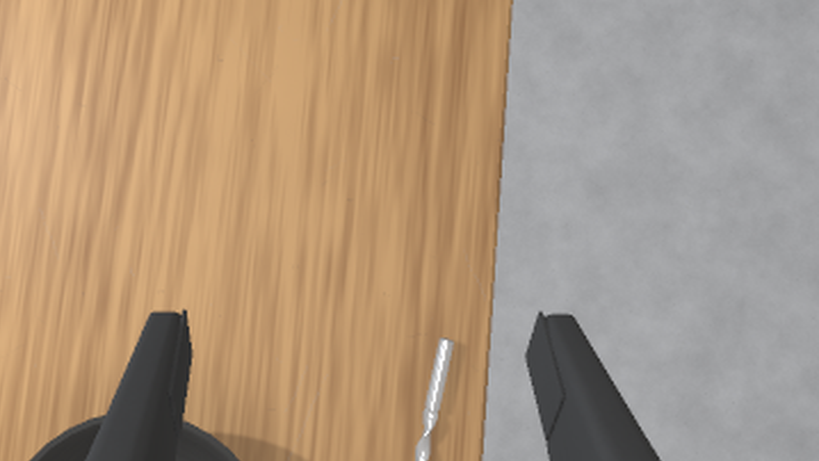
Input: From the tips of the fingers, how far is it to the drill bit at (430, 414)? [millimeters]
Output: 262 millimeters
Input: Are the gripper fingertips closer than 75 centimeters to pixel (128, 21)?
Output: yes
